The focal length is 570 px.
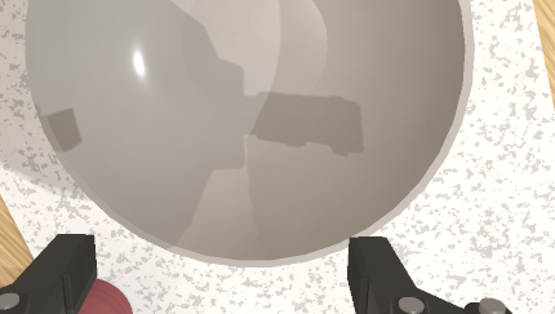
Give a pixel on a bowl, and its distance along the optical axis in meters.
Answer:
(249,45), 0.226 meters

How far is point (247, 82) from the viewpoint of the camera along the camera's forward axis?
0.761 ft

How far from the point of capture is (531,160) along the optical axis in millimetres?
246

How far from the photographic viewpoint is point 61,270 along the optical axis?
0.401 ft

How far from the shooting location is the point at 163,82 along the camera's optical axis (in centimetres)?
23.1

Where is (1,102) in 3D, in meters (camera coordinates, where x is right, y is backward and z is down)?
(-0.119, -0.242, -0.024)

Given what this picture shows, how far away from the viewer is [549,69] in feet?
0.77

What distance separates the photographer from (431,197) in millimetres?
254

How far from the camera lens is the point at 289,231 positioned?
22.0 centimetres

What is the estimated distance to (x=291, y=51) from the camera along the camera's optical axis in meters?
0.23

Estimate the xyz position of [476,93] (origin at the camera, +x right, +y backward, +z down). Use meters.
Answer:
(0.082, -0.236, -0.026)
